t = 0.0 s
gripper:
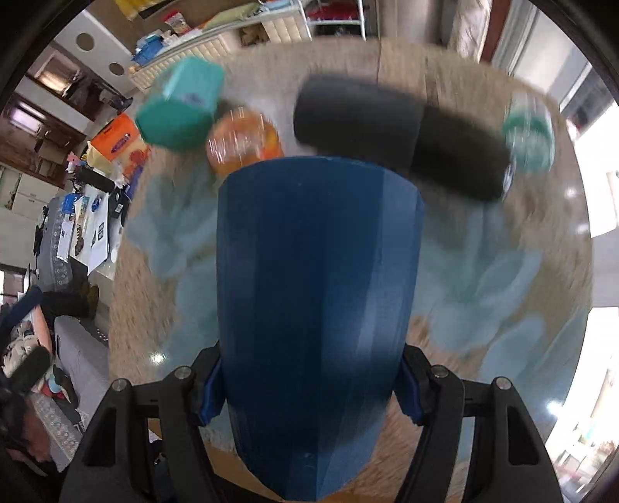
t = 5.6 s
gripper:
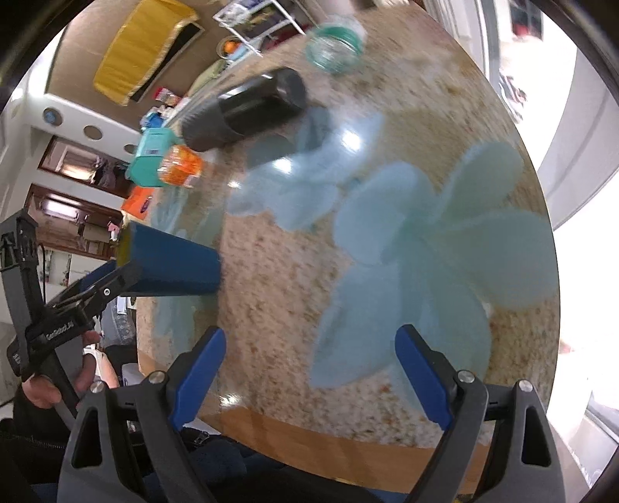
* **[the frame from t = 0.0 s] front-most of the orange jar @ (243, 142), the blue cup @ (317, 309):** the blue cup
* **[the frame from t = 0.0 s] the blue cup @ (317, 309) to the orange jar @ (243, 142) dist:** 17.1 centimeters
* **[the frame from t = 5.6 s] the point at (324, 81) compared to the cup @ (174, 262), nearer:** the cup @ (174, 262)
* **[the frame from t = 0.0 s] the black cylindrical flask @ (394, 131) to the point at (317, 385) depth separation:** 7.4 centimeters
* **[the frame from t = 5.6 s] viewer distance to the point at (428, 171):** 18.3 centimeters
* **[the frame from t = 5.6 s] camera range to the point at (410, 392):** 15.4 centimeters
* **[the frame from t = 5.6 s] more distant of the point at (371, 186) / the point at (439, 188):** the point at (371, 186)
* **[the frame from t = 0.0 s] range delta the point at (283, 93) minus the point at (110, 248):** -41.1 centimeters
